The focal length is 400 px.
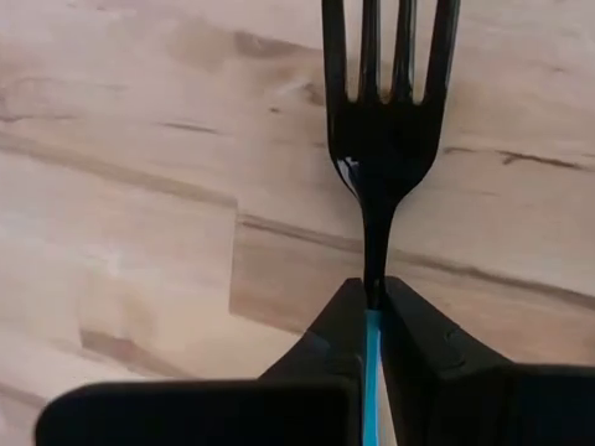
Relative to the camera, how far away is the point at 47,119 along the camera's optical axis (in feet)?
0.43

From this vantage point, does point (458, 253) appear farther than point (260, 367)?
No

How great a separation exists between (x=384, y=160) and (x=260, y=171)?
0.04 meters

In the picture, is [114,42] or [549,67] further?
[114,42]

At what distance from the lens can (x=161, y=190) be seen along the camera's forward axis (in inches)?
5.05

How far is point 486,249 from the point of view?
0.10 m

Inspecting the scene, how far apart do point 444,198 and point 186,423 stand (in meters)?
0.08

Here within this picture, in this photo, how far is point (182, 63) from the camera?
0.11 meters

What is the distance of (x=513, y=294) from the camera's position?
0.349ft

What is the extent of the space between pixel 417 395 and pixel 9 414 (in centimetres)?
24.1

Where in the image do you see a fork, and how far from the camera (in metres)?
(384, 136), 0.090 metres

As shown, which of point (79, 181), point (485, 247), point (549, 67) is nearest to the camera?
point (549, 67)

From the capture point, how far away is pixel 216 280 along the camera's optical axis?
13.7 centimetres

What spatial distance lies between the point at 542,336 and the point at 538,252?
28 mm

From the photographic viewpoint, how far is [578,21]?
0.08 m

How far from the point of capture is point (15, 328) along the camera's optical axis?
0.18 meters

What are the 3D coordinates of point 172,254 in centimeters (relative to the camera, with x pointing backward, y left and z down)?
(-13.8, 4.1, 1.1)

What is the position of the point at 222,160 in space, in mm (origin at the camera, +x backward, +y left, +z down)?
(-117, 21, -18)
